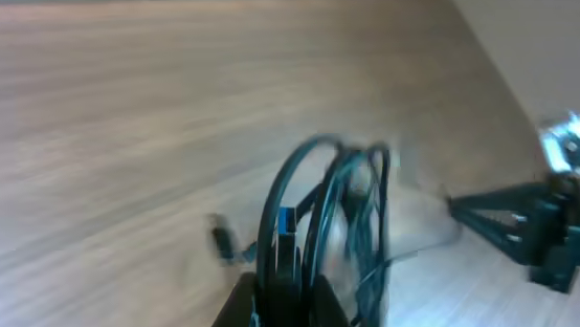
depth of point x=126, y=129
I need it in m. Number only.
0.325
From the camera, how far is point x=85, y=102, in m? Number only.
0.315
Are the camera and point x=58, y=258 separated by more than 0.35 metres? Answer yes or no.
No
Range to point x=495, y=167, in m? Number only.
0.636
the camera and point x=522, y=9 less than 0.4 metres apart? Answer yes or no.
No
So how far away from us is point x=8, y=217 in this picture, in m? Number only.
0.254
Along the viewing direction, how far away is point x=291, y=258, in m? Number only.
0.089
